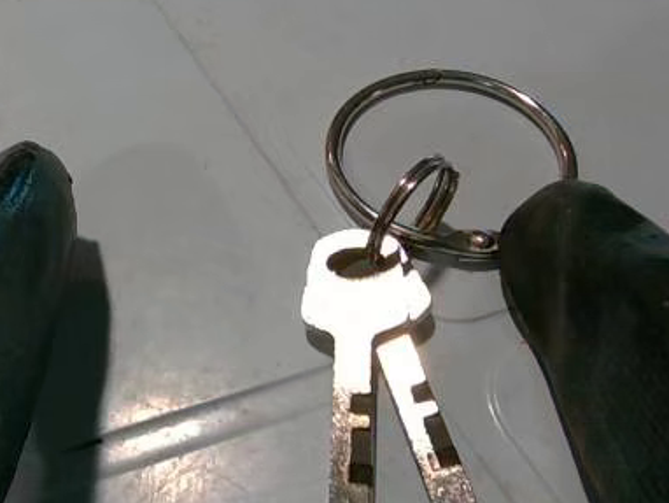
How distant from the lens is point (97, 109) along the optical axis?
0.126 m

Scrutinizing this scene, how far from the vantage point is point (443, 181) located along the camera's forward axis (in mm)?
113

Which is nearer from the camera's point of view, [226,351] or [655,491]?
[655,491]

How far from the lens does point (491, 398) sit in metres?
0.100

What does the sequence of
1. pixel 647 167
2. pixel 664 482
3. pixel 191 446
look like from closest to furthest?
pixel 664 482, pixel 191 446, pixel 647 167

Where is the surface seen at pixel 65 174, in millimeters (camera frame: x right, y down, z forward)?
(-37, -10, 94)

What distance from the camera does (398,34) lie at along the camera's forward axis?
5.55 inches

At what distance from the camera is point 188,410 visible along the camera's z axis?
0.096 m

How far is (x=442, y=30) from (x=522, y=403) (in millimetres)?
76

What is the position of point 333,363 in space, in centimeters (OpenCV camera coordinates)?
(0.0, 1.5, 10.2)

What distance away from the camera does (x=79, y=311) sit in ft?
0.337

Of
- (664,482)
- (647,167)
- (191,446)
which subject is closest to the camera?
(664,482)

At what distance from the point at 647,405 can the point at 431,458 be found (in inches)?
1.08

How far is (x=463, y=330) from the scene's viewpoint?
10.6 cm

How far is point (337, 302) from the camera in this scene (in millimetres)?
102

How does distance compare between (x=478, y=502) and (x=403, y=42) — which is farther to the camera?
(x=403, y=42)

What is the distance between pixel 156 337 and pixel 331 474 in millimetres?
31

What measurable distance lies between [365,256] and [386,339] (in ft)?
0.045

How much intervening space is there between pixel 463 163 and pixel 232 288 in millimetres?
45

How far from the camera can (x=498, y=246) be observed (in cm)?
10.9

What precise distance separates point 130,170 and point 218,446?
0.163 ft

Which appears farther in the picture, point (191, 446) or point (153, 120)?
point (153, 120)

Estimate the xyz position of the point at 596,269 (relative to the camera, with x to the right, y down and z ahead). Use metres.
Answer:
(0.029, 0.002, 0.083)
